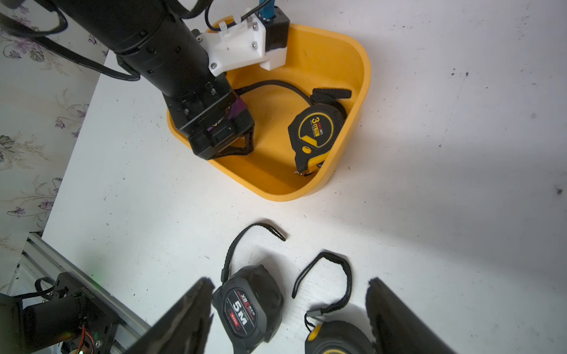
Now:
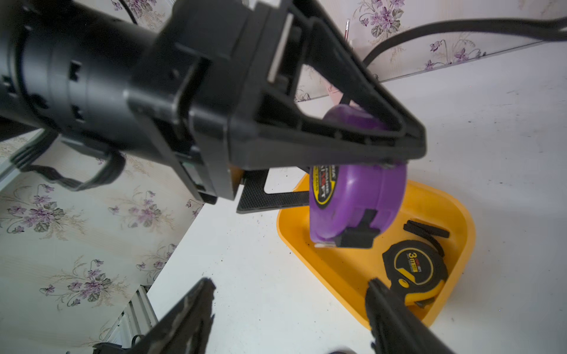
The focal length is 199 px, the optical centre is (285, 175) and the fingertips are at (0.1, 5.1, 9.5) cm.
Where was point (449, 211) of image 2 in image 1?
[351, 62]
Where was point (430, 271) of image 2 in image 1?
[331, 131]
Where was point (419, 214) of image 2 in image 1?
[325, 80]
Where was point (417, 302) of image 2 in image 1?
[318, 165]
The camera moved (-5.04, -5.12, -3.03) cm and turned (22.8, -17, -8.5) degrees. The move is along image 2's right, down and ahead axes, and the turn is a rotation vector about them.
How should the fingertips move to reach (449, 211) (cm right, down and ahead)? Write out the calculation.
In image 1: (351, 62)
Lens distortion: small, but non-square pixels can throw off triangulation
Estimated depth ≈ 22.8 cm
Right of the camera ≈ 18.9 cm
Down from the camera ≈ 3.8 cm
From the fingertips = (right, down, depth) - fingertips = (18.9, 3.8, 22.8) - (0.1, 5.1, 9.5) = (18.8, -1.3, 13.3) cm
Would closing now pinch that exact spot? no
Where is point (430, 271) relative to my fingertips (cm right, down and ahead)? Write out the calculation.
In image 1: (331, 131)
Lens distortion: small, but non-square pixels can throw off triangulation
Estimated depth ≈ 21.6 cm
Right of the camera ≈ 15.8 cm
Down from the camera ≈ 9.7 cm
From the fingertips = (right, down, depth) - fingertips = (15.8, 9.7, 21.6) - (0.1, 5.1, 9.5) = (15.7, 4.6, 12.1) cm
Would closing now pinch that exact spot? no
